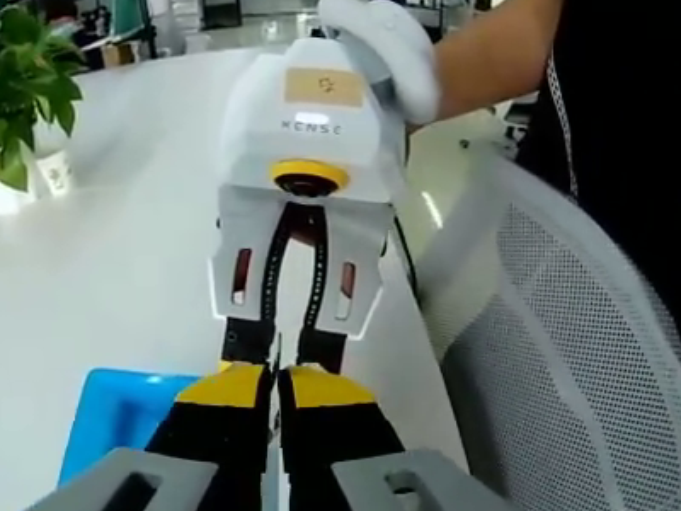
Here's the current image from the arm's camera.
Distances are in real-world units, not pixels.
(1) What's the distance between the spot at column 341, row 181 and the spot at column 525, row 350? Tell me briefly.
Solution: Just about 25.0 cm.
(2) If you measured straight from the spot at column 363, row 7 to the spot at column 540, row 275 with a ruler, what would you get? Tell me briefly.
Solution: About 25.8 cm, straight-line.
(3) which is deeper the spot at column 343, row 276 or the spot at column 341, row 181
Tell me briefly.
Solution: I'd go with the spot at column 343, row 276.
(4) Estimate the distance between the camera and the spot at column 540, row 275. Tell me briefly.
Solution: 27.8 cm, roughly.
(5) What's the range from the camera to the spot at column 188, row 159? Tell me briefly.
Solution: Roughly 57.2 cm.
(6) What distance is there between the spot at column 343, row 276 and the spot at column 188, row 159? Tell me briefly.
Solution: Approximately 51.4 cm.
(7) Tell me: the spot at column 126, row 341 or the spot at column 363, row 7, which is nearer the camera? Tell me briefly.
Solution: Pretty sure it's the spot at column 363, row 7.
